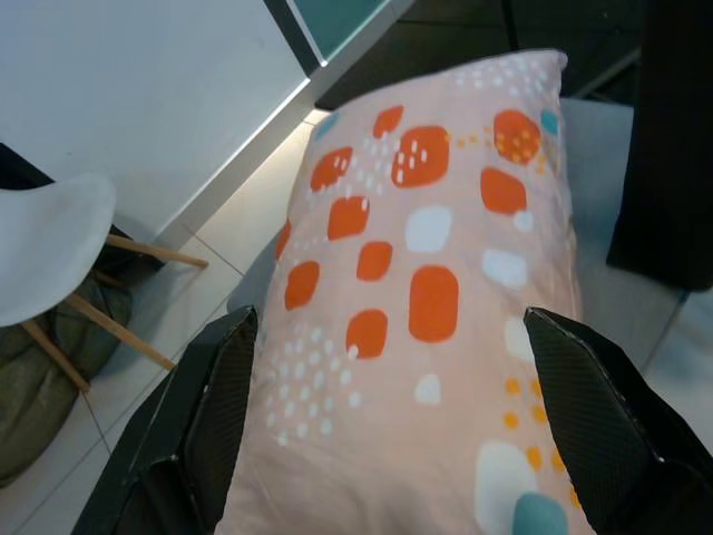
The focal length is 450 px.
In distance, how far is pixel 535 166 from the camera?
40.5 cm

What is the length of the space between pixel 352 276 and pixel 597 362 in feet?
1.018

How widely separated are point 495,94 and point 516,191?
11.9 centimetres

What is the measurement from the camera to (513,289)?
1.118ft

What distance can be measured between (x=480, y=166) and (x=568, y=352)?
0.330 m

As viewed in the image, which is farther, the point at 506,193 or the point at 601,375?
the point at 506,193

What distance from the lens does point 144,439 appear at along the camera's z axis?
70 mm

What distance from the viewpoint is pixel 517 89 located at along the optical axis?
0.449 meters

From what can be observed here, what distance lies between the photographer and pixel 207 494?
0.246 ft

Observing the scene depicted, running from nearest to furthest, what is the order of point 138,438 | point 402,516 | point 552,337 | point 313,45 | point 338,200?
point 138,438 < point 552,337 < point 402,516 < point 338,200 < point 313,45

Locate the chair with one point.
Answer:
(50, 246)

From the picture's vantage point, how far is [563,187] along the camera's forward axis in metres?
0.417

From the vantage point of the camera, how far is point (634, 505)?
0.074m

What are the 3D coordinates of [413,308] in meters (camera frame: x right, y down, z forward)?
(0.043, 0.035, 0.349)

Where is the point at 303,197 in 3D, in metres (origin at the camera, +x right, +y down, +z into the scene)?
(-0.058, -0.069, 0.483)

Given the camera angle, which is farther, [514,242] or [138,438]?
[514,242]

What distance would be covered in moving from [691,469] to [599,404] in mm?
17

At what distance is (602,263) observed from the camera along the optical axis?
1.561 feet
